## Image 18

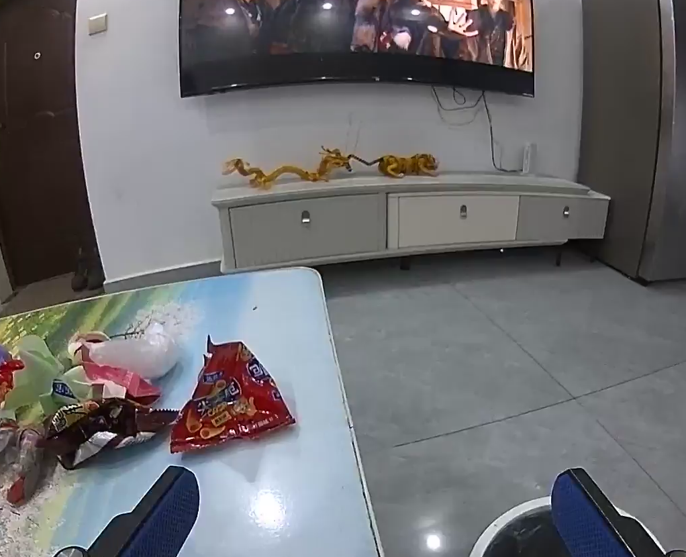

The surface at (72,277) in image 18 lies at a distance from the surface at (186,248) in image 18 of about 98 centimetres.
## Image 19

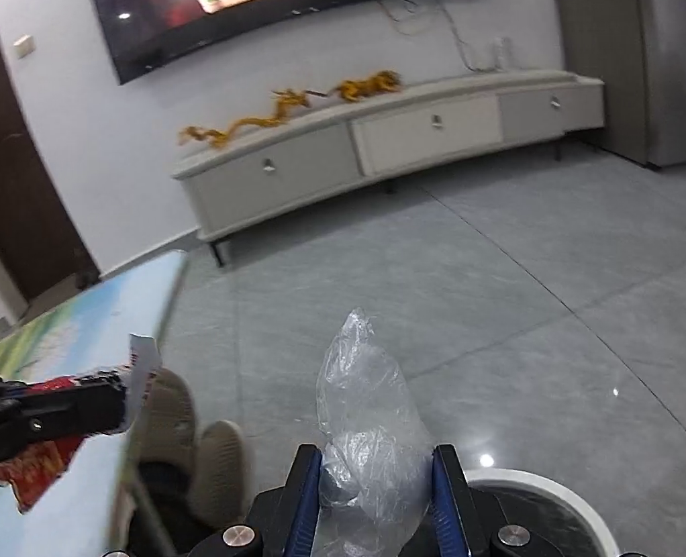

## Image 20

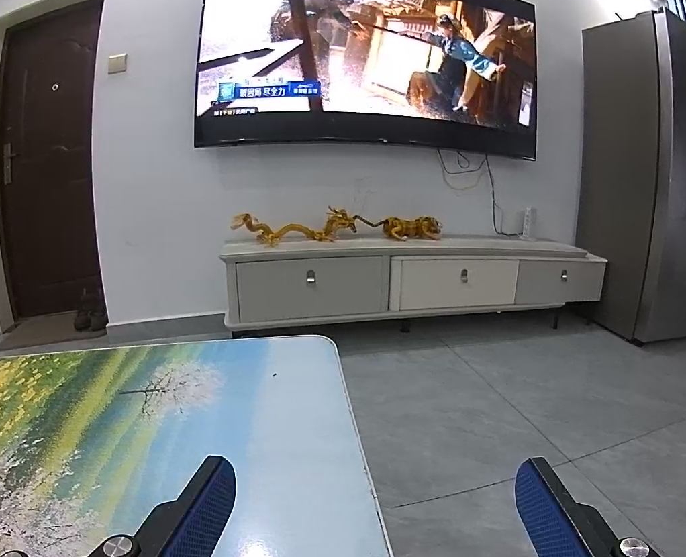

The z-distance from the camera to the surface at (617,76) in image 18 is 156 centimetres.
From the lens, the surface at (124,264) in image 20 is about 166 centimetres away.
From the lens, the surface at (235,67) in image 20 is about 148 centimetres away.
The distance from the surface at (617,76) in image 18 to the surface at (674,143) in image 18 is 46 centimetres.
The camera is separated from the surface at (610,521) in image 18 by 6 centimetres.
